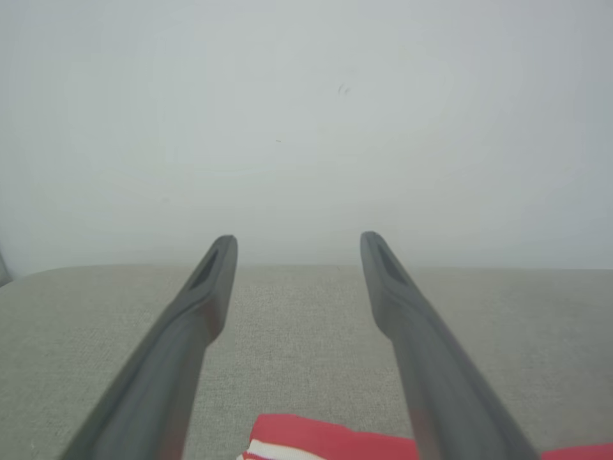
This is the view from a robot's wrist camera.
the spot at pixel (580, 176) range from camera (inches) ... 24
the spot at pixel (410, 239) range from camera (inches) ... 26
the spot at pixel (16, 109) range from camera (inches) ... 20
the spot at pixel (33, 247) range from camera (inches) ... 25
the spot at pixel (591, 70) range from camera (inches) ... 21
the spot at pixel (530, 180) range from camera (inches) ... 24
